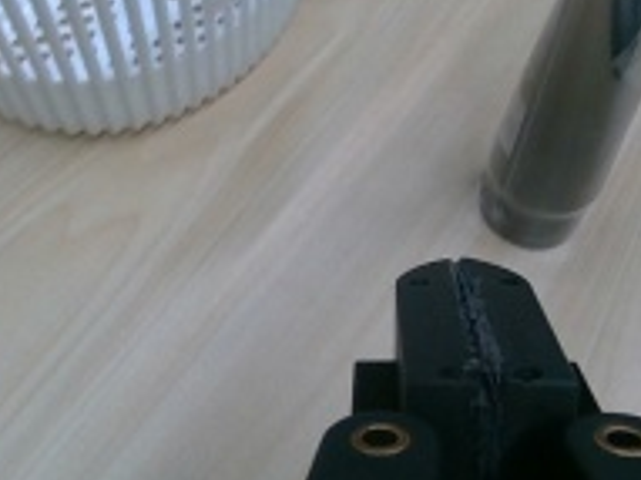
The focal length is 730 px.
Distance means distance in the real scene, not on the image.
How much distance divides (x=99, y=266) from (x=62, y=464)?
0.208 feet

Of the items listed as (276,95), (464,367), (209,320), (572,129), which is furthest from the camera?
(276,95)

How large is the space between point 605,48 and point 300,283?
0.115m

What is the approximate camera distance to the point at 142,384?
0.716 ft

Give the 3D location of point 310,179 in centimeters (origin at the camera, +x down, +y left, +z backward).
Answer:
(-2.1, 0.3, -26.0)

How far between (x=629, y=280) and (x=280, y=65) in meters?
0.154

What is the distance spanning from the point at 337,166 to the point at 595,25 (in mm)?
108

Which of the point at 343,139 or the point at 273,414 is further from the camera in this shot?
the point at 343,139

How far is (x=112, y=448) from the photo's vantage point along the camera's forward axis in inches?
8.19

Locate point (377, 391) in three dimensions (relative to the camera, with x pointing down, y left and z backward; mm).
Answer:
(19, -7, -92)

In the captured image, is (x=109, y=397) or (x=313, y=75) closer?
(x=109, y=397)

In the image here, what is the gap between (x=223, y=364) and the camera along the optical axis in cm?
22.2

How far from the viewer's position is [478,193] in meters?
0.259

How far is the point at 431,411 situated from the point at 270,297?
0.157m

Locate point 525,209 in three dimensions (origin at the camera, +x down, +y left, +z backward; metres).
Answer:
(-0.010, -0.067, -0.233)

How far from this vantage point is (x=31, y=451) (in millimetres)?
207

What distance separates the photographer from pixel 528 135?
0.702 feet

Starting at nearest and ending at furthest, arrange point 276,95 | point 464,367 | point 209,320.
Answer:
point 464,367 → point 209,320 → point 276,95

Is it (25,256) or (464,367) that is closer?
(464,367)

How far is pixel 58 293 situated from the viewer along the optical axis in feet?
0.766

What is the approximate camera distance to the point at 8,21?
21.7 cm

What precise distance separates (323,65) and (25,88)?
0.354ft

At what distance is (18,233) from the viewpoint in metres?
0.245
